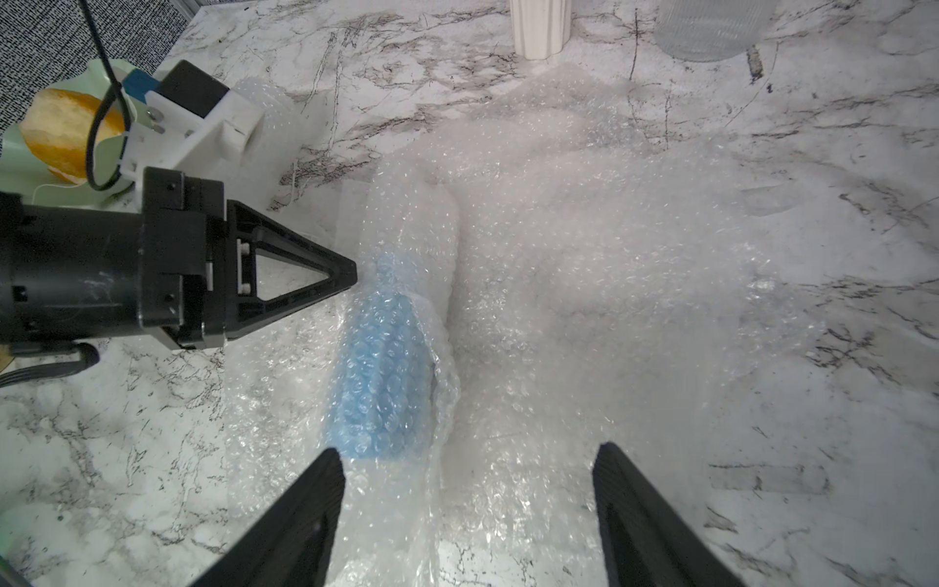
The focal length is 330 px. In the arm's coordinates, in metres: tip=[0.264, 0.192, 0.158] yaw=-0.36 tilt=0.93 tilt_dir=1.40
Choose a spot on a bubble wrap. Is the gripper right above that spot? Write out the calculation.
Bubble wrap: pixel (584, 284)
Going straight down, the gripper lands at: (509, 461)
Offset right in the picture ≈ 0.064 m
Offset up in the picture ≈ 0.116 m
Picture right, in the arm's axes = (cos(yaw), sin(yaw)) = (cos(-0.36), sin(-0.36)) = (0.936, -0.352)
Picture up, in the arm's axes = (-sin(yaw), cos(yaw)) = (0.352, 0.936)
Move = offset right · picture right + offset up · picture up = 0.064 · (0.936, -0.352) + 0.116 · (0.352, 0.936) = (0.101, 0.086) m
Target = tip + move = (0.264, 0.192) + (0.101, 0.086) = (0.365, 0.278) m
Distance to move = √(0.101² + 0.086²) = 0.133 m
Lined up (within 0.02 m)? 0.133 ≥ 0.02, so no
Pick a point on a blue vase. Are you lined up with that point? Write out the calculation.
Blue vase: pixel (381, 366)
Going straight down, the gripper lands at: (509, 461)
Offset right in the picture ≈ -0.070 m
Offset up in the picture ≈ 0.049 m
Picture right, in the arm's axes = (cos(yaw), sin(yaw)) = (cos(-0.36), sin(-0.36)) = (0.936, -0.352)
Picture up, in the arm's axes = (-sin(yaw), cos(yaw)) = (0.352, 0.936)
Move = offset right · picture right + offset up · picture up = -0.070 · (0.936, -0.352) + 0.049 · (0.352, 0.936) = (-0.048, 0.071) m
Target = tip + move = (0.264, 0.192) + (-0.048, 0.071) = (0.216, 0.263) m
Distance to move = √((-0.048)² + 0.071²) = 0.086 m
Lined up (within 0.02 m)? 0.086 ≥ 0.02, so no
